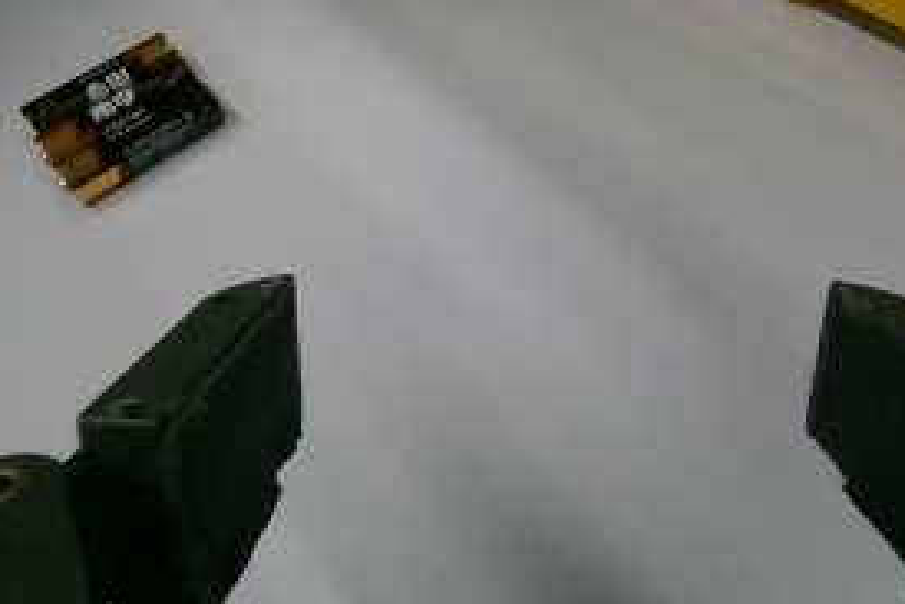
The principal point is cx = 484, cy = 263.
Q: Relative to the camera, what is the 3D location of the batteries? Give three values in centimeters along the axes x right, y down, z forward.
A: -10.9, -4.4, 21.6
